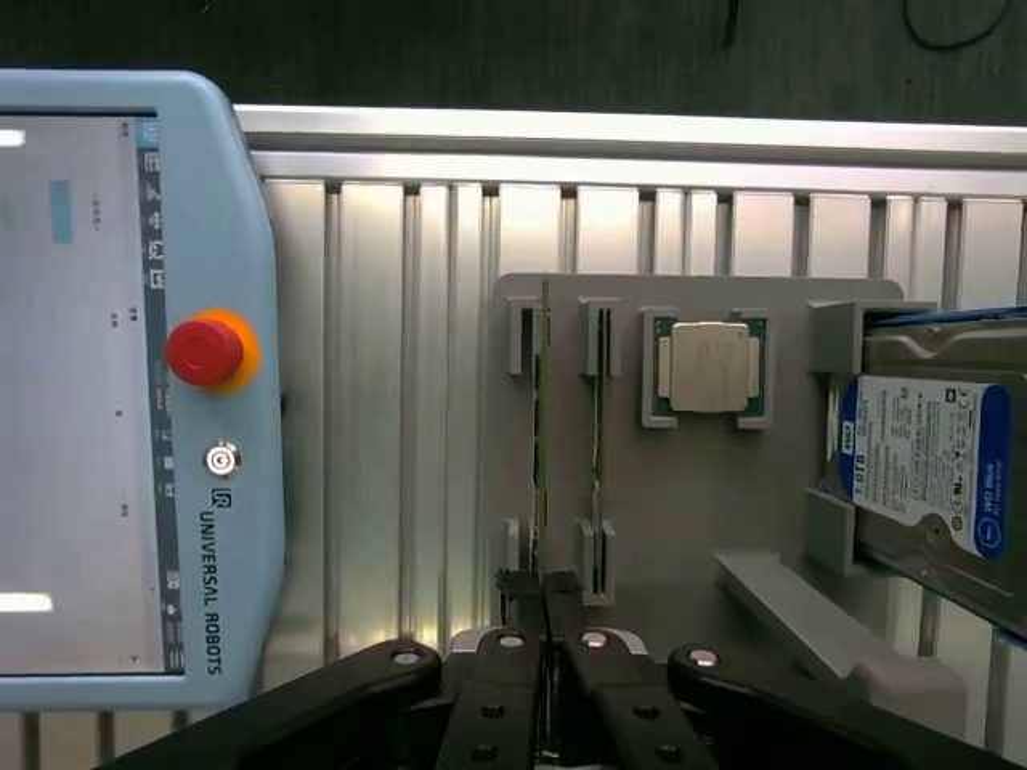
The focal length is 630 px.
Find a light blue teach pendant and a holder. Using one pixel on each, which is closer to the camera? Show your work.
Light blue teach pendant: at (129, 385), depth ≈ 28.9 cm
Holder: at (674, 512), depth ≈ 32.1 cm
Depths: 28.9 < 32.1
Closer to the camera: light blue teach pendant
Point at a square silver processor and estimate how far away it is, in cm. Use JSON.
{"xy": [711, 368], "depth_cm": 30.4}
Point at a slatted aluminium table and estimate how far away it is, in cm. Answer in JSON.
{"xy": [401, 401], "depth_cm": 32.6}
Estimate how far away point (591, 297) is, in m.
0.315
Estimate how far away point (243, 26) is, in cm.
114.9
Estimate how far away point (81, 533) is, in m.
0.296
